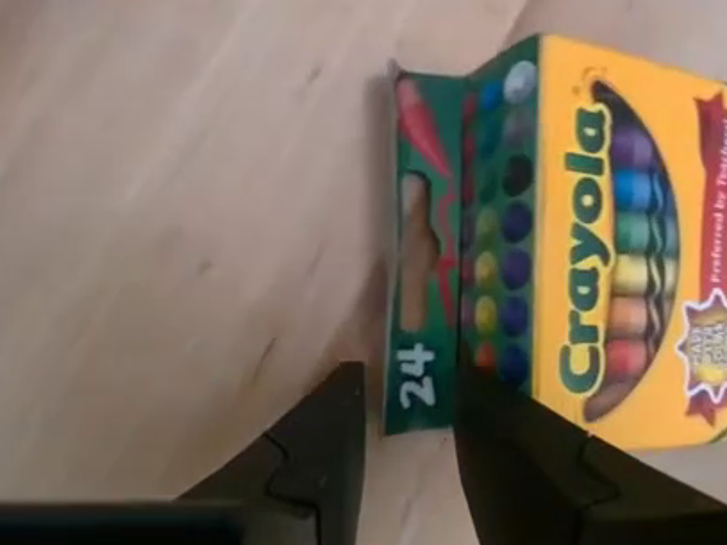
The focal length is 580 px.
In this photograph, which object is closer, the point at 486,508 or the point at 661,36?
the point at 486,508

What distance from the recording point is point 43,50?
84 millimetres

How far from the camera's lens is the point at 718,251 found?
4.23 inches

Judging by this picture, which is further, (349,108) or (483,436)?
(349,108)

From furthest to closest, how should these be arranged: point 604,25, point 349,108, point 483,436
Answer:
point 604,25 → point 349,108 → point 483,436

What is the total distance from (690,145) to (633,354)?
0.040 m

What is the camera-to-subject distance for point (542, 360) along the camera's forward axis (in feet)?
0.295

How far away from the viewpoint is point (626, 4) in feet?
0.439

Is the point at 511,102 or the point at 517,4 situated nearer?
the point at 511,102

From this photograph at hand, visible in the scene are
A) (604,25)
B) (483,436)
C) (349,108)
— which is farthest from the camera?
(604,25)

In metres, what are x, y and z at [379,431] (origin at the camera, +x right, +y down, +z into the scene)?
(0.003, 0.030, 0.107)

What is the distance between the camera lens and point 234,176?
9.6 cm

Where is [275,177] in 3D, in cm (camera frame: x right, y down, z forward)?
(-1.5, -1.6, 9.9)

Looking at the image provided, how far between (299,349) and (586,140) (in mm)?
59

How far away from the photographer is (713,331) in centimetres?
10.7

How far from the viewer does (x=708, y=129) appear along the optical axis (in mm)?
108

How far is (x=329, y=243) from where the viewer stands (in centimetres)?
10.3

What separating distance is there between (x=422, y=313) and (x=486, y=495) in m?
0.033

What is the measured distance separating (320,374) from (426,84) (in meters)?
0.055

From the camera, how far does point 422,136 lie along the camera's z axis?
4.11 inches

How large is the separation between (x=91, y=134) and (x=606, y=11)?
0.366ft

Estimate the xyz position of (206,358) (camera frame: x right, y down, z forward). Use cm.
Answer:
(-2.6, 1.4, 9.4)
